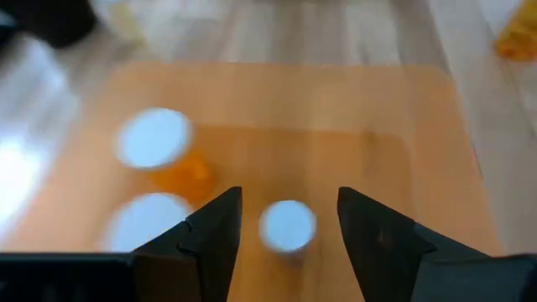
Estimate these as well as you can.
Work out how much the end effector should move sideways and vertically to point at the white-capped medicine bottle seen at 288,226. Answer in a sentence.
Move the gripper 0.1 centimetres to the left and 2.7 centimetres down.
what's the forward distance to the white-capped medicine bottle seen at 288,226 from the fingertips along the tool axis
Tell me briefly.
About 2.2 centimetres.
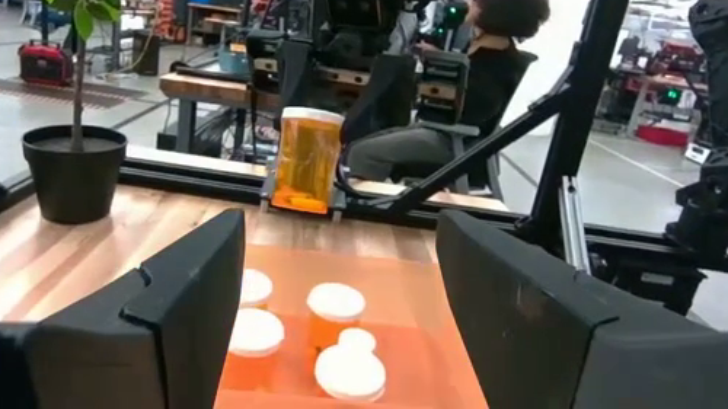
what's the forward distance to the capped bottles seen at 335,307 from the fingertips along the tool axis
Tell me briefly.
About 21.3 centimetres.
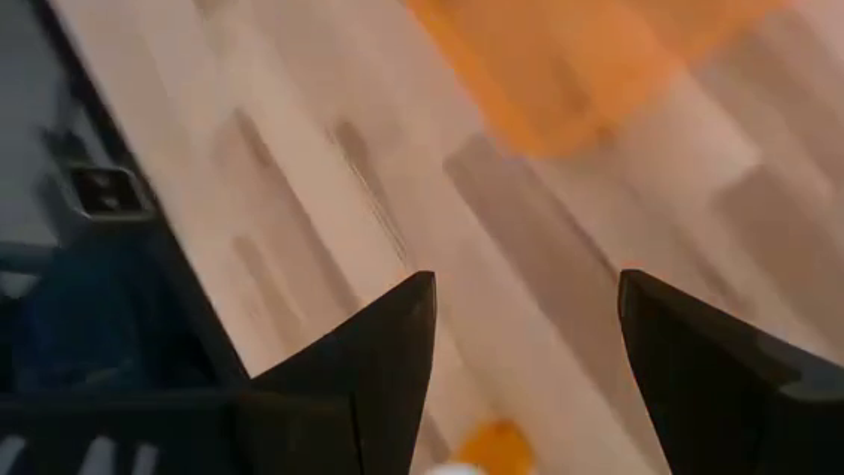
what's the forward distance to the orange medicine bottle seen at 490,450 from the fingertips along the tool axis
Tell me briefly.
About 9.9 centimetres.
